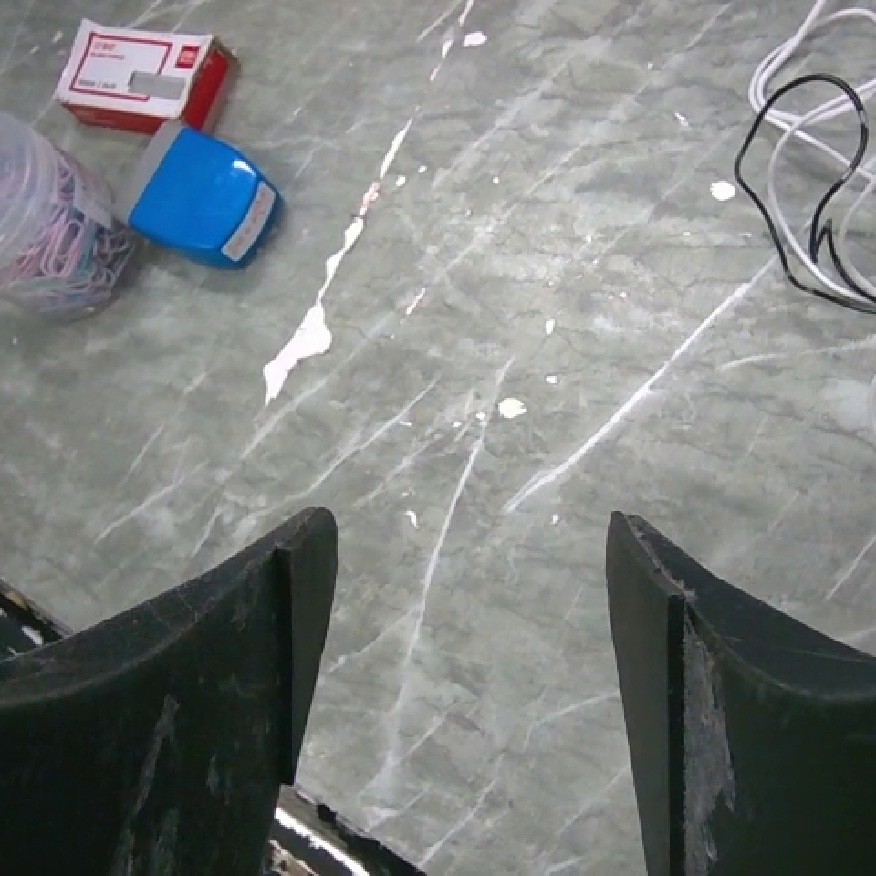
Left/right offset of the small red box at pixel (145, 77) with respect to the end effector?
Answer: 135 millimeters left
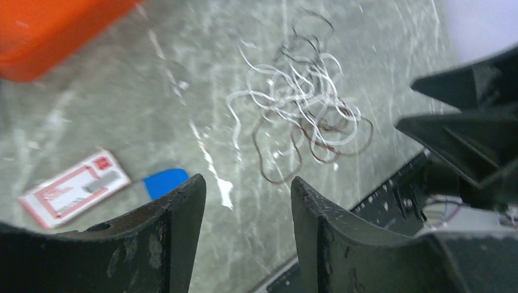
Left/right offset of the orange bin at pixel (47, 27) with respect to the end effector?
Answer: 145 millimeters left
